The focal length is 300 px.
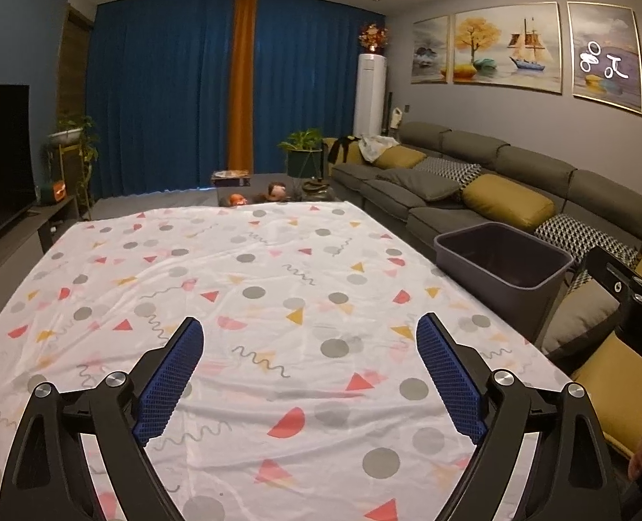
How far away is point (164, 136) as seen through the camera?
2.62 metres

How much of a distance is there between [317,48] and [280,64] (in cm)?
50.9

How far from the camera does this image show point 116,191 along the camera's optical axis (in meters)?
2.65

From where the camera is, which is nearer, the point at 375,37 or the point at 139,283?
the point at 139,283

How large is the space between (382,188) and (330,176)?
903 mm

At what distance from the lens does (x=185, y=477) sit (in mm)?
162

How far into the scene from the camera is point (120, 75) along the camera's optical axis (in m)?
2.08

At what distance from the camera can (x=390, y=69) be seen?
117.83 inches

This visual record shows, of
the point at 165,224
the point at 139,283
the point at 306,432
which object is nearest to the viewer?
the point at 306,432

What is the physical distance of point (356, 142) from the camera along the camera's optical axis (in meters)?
2.80

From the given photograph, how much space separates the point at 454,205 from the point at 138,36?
3.51m

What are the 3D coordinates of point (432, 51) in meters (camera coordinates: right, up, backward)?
(1.193, 2.151, -2.298)

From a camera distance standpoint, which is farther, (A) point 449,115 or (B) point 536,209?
(A) point 449,115

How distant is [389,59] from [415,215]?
2618 millimetres

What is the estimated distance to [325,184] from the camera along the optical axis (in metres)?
1.10

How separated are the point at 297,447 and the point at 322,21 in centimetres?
379.7

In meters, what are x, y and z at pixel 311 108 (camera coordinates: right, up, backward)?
(-0.099, 1.772, -3.076)

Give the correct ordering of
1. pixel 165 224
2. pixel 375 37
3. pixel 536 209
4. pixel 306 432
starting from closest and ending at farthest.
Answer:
pixel 306 432 → pixel 165 224 → pixel 536 209 → pixel 375 37

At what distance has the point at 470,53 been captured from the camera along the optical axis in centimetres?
188.1

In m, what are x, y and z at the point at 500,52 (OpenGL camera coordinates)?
(1.510, 1.668, -1.592)

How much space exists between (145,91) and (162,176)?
3.303 ft

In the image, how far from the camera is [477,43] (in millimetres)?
1759

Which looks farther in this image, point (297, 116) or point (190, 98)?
point (297, 116)
